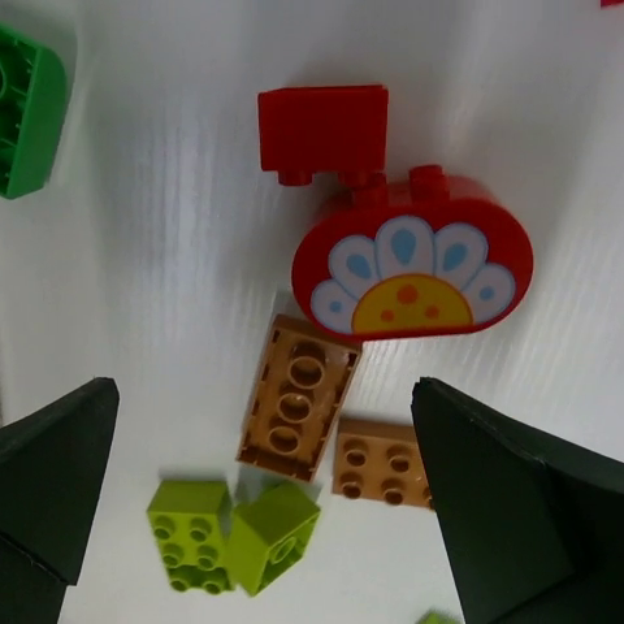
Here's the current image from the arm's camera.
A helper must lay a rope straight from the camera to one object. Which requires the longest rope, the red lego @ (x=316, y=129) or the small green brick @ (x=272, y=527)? the small green brick
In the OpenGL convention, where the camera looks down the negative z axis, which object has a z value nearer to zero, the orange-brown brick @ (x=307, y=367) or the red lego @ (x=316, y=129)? the red lego
